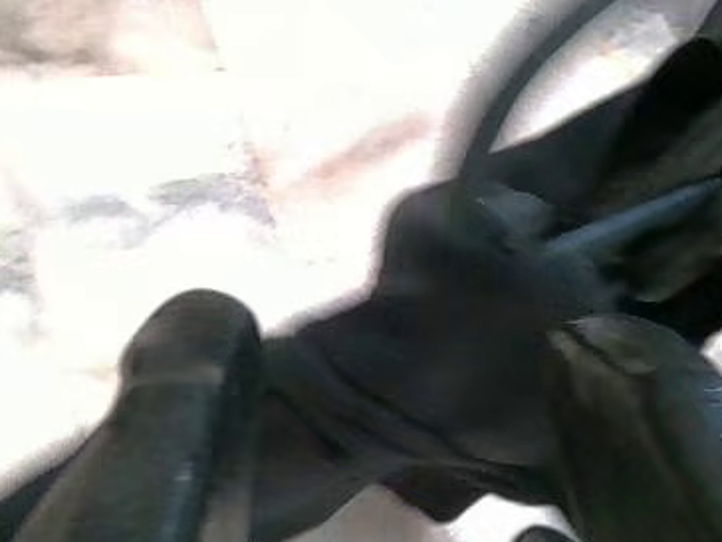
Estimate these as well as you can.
The camera sees the point at (687,473) at a depth of 6.6 cm.
In camera coordinates, the point at (205,406) has a depth of 7.2 cm.
Depth-wise, the point at (34,48) exceeds the point at (227,407) by 93.9 cm.
The 3D distance between the point at (227,407) and the point at (258,215) comes to 87.7 cm.
Relative to the camera, the point at (258,215) sits at a depth of 94.1 cm.
The Euclidean distance from the point at (199,72) to the point at (693,407) measures 101.4 cm.
The distance separating the point at (687,473) and the point at (34,48) is roughly 108.6 cm.
Of the point at (199,72) and the point at (693,407), the more distant from the viewpoint is the point at (199,72).
